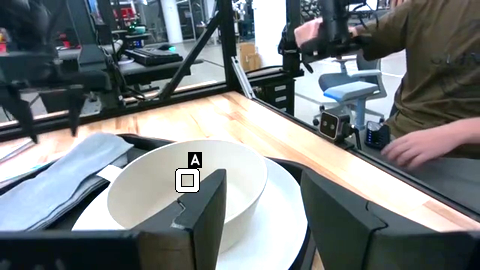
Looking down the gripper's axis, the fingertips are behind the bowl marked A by 8 inches.
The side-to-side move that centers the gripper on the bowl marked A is 3 inches left.
